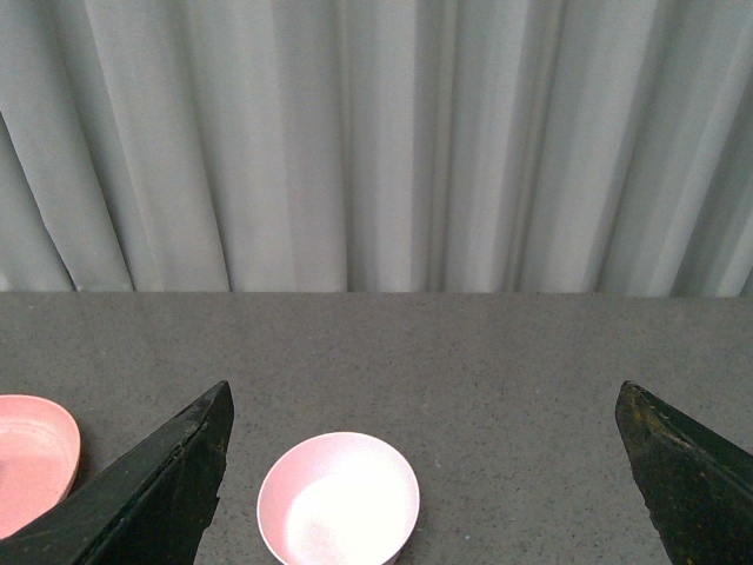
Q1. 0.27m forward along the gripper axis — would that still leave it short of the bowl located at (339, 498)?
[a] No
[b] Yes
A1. [a]

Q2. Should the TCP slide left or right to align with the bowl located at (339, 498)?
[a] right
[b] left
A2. [b]

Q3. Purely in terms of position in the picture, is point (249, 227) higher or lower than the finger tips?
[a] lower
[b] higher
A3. [b]

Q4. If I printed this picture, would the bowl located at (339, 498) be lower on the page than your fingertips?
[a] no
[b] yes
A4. [b]

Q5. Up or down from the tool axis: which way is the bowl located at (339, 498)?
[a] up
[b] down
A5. [b]

